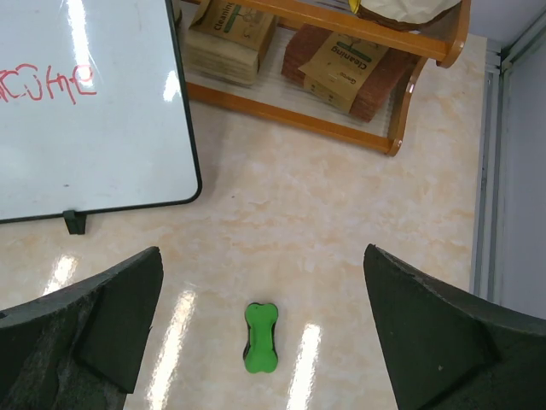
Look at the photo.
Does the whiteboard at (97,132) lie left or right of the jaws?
Left.
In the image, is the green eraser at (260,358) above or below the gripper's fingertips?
Below.
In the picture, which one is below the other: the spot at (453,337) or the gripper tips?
The spot at (453,337).
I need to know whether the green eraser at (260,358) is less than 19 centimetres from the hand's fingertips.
No.
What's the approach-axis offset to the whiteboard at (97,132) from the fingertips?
About 21.3 centimetres.
